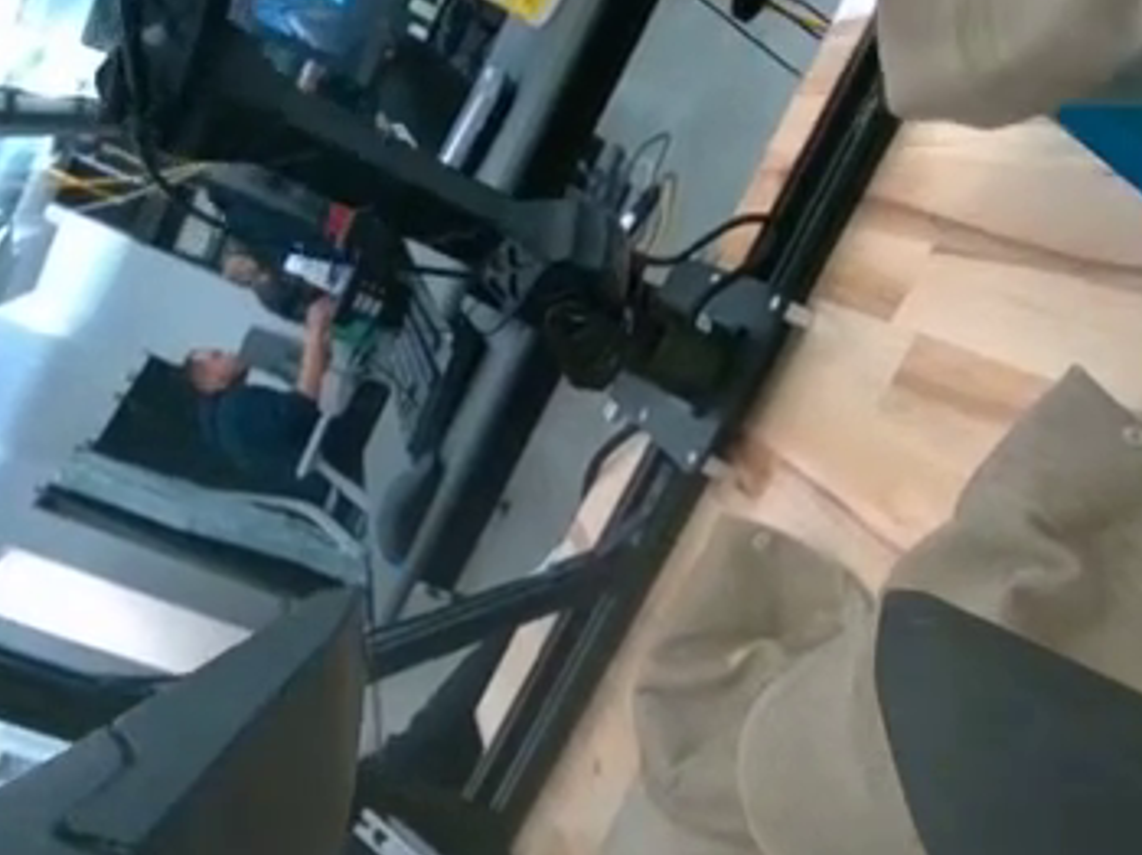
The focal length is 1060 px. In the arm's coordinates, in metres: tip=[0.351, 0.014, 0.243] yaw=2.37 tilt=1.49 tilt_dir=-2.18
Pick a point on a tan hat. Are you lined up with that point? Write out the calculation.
Tan hat: at (1078, 553)
Where the gripper would land if lowered vertically: right of the picture
Error right in the picture ≈ -0.037 m
Error up in the picture ≈ 0.194 m
Picture right, in the arm's axes = (cos(yaw), sin(yaw)) = (cos(2.37), sin(2.37)) = (-0.717, 0.697)
Picture up, in the arm's axes = (-sin(yaw), cos(yaw)) = (-0.697, -0.717)
Move = error right · picture right + error up · picture up = -0.037 · (-0.717, 0.697) + 0.194 · (-0.697, -0.717) = (-0.109, -0.165) m
New position = tip + move = (0.351, 0.014) + (-0.109, -0.165) = (0.242, -0.151) m
Length of the move = √((-0.109)² + (-0.165)²) = 0.198 m
Lined up (within 0.02 m)? 0.198 ≥ 0.02, so no
